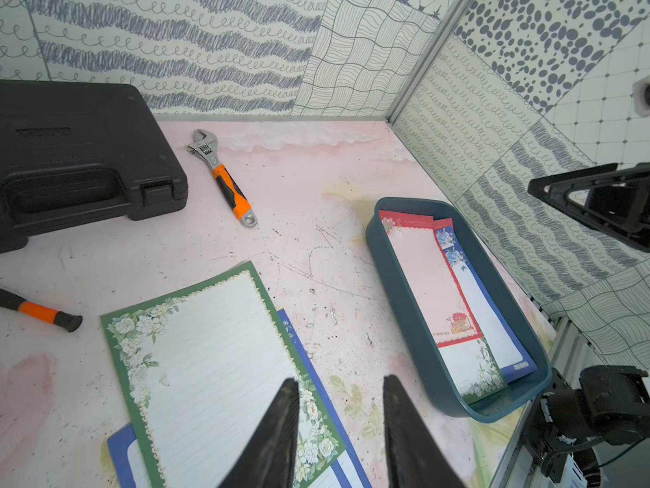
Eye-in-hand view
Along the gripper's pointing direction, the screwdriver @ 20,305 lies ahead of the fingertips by 0.140m.
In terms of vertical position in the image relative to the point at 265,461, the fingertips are further up.
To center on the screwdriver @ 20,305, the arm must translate left.
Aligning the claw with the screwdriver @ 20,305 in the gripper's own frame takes 0.303m left and 0.082m down.
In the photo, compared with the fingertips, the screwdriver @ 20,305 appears higher.
